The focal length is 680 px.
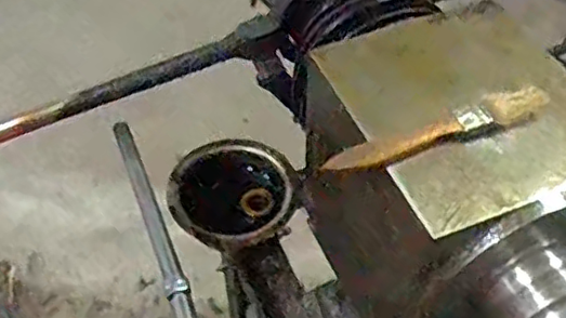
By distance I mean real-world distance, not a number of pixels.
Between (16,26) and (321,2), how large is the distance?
0.270 m

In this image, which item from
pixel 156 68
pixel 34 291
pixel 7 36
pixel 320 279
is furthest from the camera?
pixel 34 291

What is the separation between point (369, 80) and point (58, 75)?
246 millimetres

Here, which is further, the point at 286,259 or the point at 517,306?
the point at 286,259

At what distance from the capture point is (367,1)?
0.629m

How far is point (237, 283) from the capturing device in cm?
70.3

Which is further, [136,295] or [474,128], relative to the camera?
[136,295]

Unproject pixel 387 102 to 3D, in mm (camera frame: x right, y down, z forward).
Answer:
(74, -40, 476)

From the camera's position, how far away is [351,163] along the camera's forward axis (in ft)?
1.314

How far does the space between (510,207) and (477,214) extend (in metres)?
0.022

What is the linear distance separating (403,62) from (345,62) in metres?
0.040

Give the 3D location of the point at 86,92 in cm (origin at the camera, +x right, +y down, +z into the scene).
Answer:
(-16.7, -5.6, 57.2)

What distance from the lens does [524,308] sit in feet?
1.331

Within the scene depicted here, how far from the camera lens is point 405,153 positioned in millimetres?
407

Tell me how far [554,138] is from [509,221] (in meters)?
0.067

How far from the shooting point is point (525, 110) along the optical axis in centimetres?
42.3

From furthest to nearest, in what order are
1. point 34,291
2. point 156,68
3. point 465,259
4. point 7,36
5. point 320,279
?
point 34,291 → point 320,279 → point 156,68 → point 7,36 → point 465,259

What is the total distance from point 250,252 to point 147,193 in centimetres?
14.4

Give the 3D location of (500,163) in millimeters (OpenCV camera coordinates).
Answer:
(132, 3, 409)

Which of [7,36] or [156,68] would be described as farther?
[156,68]

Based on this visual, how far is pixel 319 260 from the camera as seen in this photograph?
26.56 inches

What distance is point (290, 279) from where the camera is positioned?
68.8 cm

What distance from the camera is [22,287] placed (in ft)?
4.745
